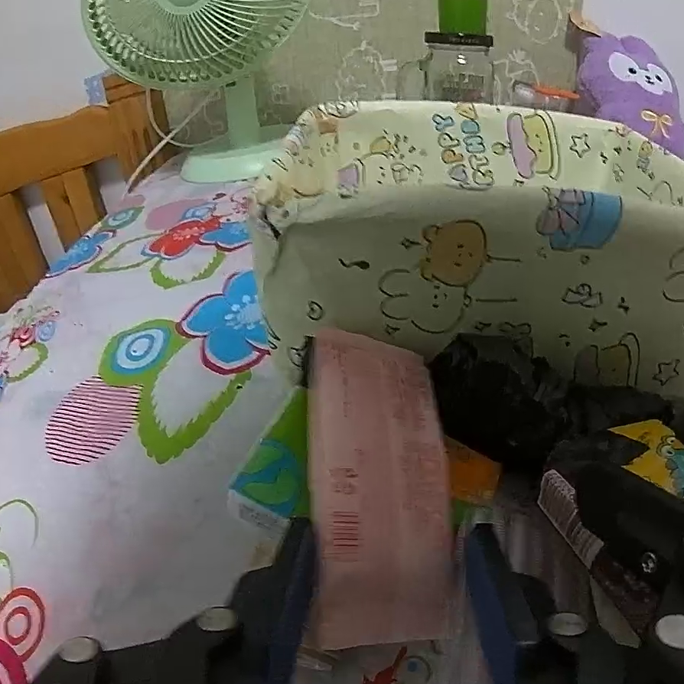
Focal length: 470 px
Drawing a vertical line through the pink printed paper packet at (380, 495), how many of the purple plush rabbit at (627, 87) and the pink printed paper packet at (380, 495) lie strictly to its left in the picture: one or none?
None
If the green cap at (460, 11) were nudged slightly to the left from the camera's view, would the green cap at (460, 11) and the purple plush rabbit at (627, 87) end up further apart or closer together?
Further apart
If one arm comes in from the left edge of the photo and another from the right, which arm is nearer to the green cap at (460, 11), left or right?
Right
